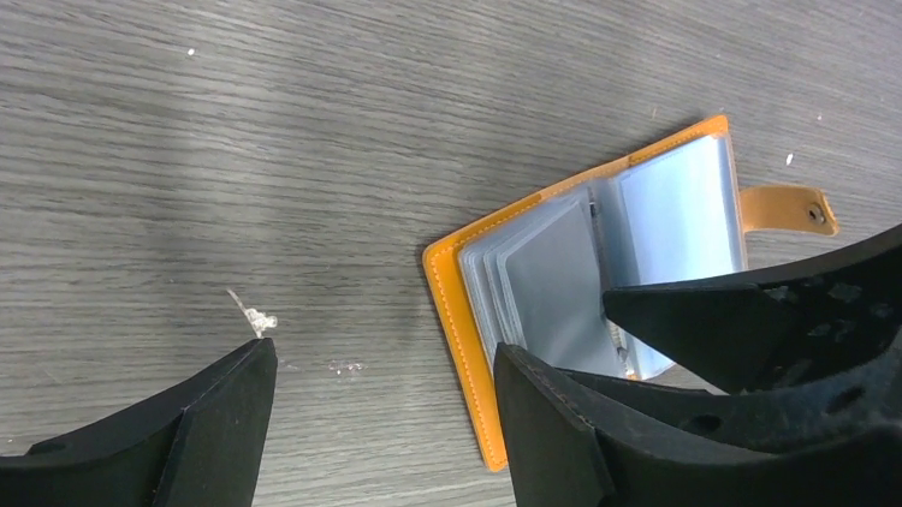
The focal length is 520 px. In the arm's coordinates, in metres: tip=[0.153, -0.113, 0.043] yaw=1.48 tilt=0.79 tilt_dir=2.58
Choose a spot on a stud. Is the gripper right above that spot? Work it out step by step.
Stud: pixel (817, 215)
Spot straight below the gripper: (339, 323)
Error right in the picture: about 0.200 m
Error up in the picture: about 0.036 m
Picture right, in the arm's axes = (cos(yaw), sin(yaw)) = (cos(1.48), sin(1.48)) = (0.091, 0.996)
Picture up, in the arm's axes = (-sin(yaw), cos(yaw)) = (-0.996, 0.091)
Move = error right * picture right + error up * picture up = 0.200 * (0.091, 0.996) + 0.036 * (-0.996, 0.091) = (-0.018, 0.202) m
Goal = tip + move = (0.153, -0.113) + (-0.018, 0.202) = (0.135, 0.089) m
Distance to move = sqrt((-0.018)^2 + 0.202^2) = 0.203 m
Lined up (within 0.02 m)? 0.203 >= 0.02, so no
